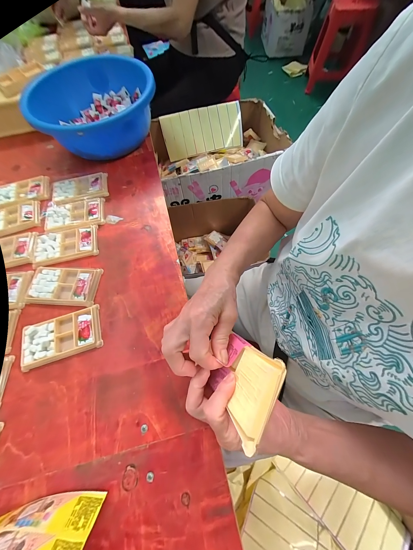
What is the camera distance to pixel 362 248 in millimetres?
174

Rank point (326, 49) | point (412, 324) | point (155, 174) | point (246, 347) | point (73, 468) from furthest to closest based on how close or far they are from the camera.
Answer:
point (326, 49) → point (155, 174) → point (73, 468) → point (246, 347) → point (412, 324)

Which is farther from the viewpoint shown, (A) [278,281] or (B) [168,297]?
(B) [168,297]

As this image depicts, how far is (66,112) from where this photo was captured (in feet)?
1.908

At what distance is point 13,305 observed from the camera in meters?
0.392

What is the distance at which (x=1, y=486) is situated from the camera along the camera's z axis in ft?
0.955

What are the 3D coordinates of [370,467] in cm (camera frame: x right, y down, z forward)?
(17.4, 20.5, 21.4)

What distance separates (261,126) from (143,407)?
3.482ft

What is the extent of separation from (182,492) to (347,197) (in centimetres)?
41.8

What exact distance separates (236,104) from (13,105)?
0.754 meters

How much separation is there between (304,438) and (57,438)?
0.353 m

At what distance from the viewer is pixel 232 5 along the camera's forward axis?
771 millimetres

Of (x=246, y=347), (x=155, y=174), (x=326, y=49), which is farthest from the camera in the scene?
(x=326, y=49)

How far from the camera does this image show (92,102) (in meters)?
0.607

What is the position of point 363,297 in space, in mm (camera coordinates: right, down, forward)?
(147, 21, 189)

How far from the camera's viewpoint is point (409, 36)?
0.471ft

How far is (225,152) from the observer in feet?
2.783

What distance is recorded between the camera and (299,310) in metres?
0.287

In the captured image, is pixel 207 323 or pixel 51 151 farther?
pixel 51 151

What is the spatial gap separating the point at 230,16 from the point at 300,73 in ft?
5.549

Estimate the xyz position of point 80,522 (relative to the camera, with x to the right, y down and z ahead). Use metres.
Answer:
(-0.154, 0.302, 0.246)

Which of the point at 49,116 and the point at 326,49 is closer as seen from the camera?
the point at 49,116

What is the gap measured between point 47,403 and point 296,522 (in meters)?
0.724
